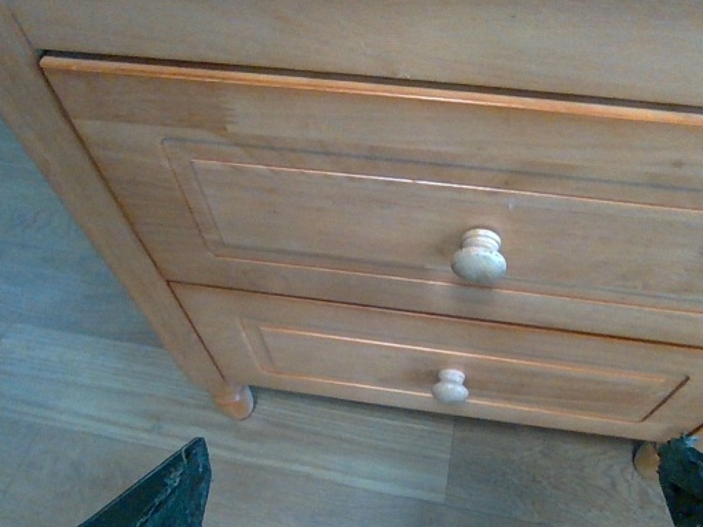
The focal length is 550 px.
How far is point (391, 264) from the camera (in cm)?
28.8
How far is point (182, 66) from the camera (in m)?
0.211
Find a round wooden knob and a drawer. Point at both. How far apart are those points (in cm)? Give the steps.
Round wooden knob: at (479, 262), depth ~ 24.4 cm
Drawer: at (362, 354), depth ~ 38.6 cm
Offset in the image plane ~ 7.4 cm
Depth offset = 38.6 - 24.4 = 14.2 cm
Straight-line distance = sqrt(offset in the image plane**2 + depth offset**2) = sqrt(7.4**2 + 14.2**2) = 16.0 cm
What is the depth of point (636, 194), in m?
0.222
